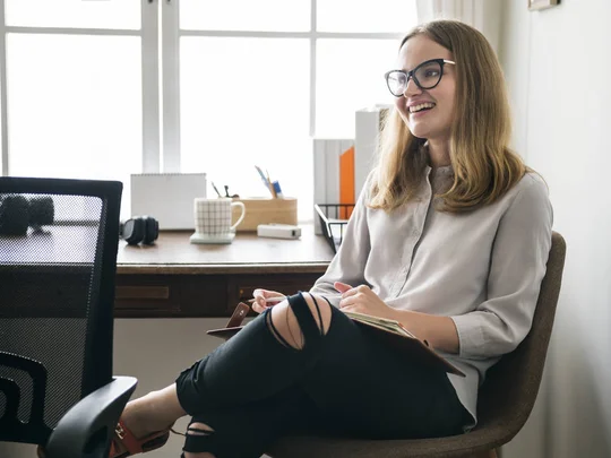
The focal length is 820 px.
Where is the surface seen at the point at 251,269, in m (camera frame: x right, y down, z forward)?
(-0.12, 0.09, 1.78)

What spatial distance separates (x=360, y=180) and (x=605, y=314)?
2.46ft

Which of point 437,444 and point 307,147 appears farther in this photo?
point 307,147

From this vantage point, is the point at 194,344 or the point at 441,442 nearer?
the point at 441,442

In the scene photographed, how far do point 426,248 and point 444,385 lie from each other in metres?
0.29

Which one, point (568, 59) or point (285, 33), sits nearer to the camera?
point (568, 59)

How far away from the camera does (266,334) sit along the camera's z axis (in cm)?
129

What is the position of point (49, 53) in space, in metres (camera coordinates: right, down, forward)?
(-0.75, -0.51, 2.41)

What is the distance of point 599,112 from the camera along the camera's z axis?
5.34 ft

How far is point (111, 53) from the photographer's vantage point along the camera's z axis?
2.42 meters

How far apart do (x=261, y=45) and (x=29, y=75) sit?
2.25 ft

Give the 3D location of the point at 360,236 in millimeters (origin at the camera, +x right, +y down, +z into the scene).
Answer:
(116, 17, 1747)

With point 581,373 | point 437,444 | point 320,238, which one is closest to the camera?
point 437,444

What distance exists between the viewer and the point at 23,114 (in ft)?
7.93

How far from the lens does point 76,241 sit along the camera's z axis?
4.13 ft

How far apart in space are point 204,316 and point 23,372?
59 cm

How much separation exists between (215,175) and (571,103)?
1104mm

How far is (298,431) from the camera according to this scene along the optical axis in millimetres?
1434

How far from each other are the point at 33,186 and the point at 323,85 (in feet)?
4.48

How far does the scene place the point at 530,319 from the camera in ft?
4.67

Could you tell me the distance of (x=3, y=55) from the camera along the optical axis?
2.38 m

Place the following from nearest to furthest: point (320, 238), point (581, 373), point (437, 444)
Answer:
point (437, 444), point (581, 373), point (320, 238)

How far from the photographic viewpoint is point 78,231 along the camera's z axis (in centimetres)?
126
